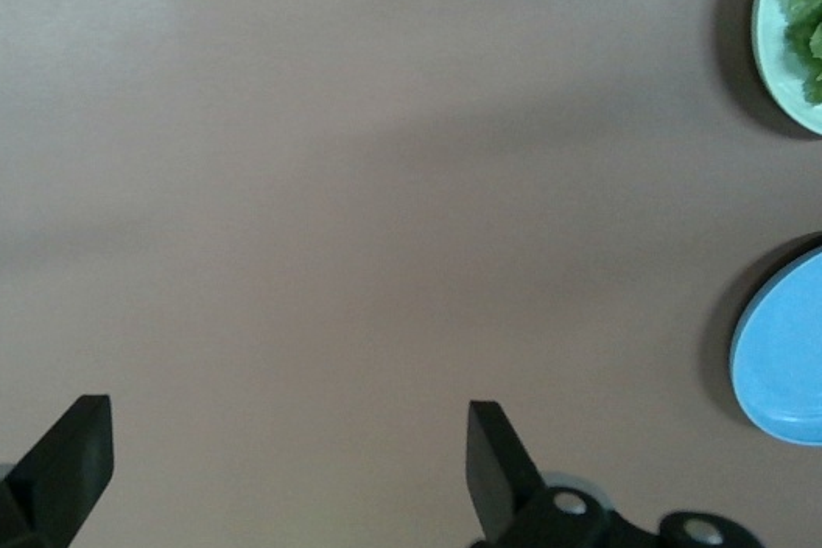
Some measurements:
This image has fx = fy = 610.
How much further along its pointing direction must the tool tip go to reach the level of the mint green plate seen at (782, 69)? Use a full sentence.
Counting only the direction the gripper points, the mint green plate seen at (782, 69) is ahead of the jaw tips by 26.2 centimetres.

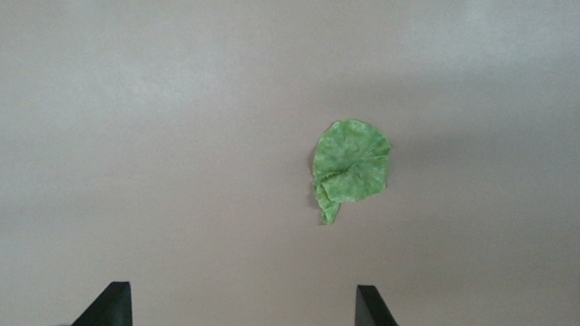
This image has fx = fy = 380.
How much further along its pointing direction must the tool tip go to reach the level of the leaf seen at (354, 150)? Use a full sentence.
Counting only the direction the gripper points, the leaf seen at (354, 150) is ahead of the jaw tips by 35.0 centimetres.

